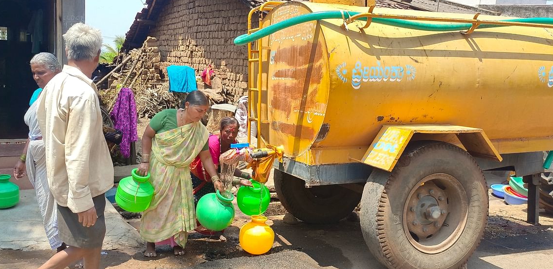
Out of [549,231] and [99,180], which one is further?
[549,231]

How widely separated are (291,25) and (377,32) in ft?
2.17

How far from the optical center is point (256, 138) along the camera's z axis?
189 inches

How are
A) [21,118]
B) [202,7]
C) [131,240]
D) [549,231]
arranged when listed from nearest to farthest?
[131,240], [549,231], [21,118], [202,7]

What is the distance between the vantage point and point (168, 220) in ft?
12.8

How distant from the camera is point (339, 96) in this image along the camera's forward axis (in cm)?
327

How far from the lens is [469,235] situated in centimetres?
373

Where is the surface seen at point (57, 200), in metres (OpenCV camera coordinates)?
(-1.23, 0.37, 2.55)

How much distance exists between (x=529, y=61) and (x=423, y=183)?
1.48 meters

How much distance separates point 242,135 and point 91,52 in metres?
6.38

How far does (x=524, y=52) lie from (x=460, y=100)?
0.81 metres

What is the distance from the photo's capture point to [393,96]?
3478mm

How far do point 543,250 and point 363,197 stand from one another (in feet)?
8.01

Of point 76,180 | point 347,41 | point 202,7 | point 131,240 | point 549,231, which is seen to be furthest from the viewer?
point 202,7

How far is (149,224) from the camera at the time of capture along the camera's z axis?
3.88 metres

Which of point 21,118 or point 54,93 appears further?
point 21,118

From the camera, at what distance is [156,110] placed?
13005mm

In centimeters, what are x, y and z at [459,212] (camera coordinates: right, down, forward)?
(154, 66, 376)

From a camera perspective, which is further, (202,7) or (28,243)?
(202,7)

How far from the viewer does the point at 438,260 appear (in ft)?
11.8

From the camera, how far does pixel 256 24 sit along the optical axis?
10.2 metres

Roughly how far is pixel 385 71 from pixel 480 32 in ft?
3.65

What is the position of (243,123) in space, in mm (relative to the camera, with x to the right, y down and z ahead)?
(-665, -223, 9164)
